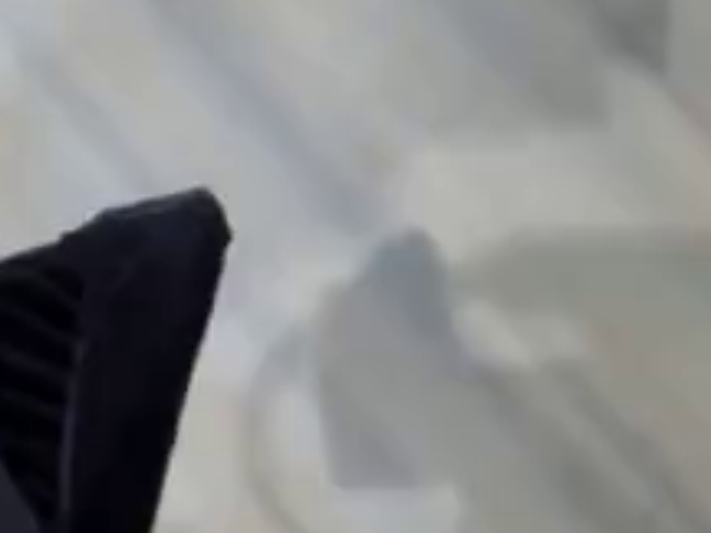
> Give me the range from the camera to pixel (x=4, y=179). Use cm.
42.1 centimeters
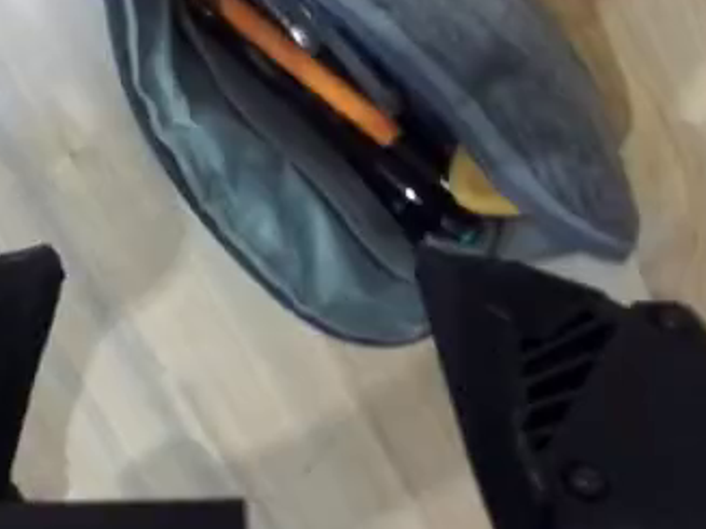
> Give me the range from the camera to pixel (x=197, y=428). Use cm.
42.4 centimeters
